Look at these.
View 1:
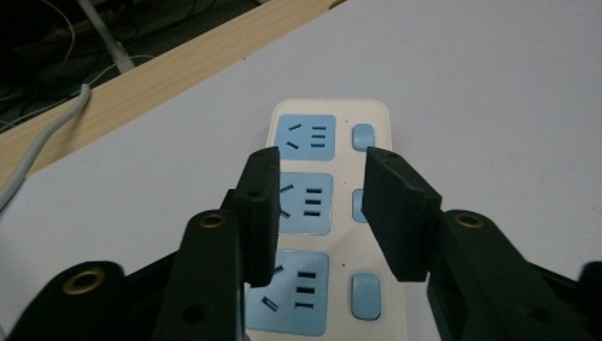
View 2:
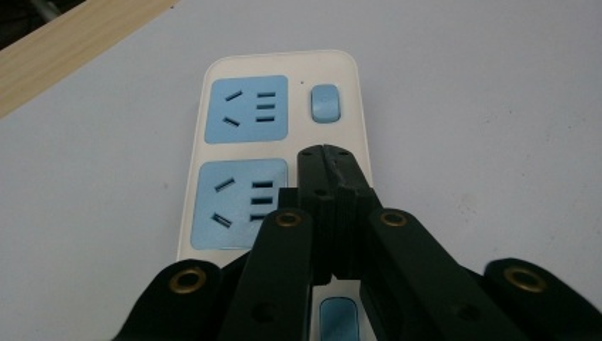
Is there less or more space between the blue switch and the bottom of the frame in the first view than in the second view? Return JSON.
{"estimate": "less"}

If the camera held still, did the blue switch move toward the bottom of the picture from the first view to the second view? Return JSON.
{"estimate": "no"}

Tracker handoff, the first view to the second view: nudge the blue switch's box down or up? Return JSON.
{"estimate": "up"}

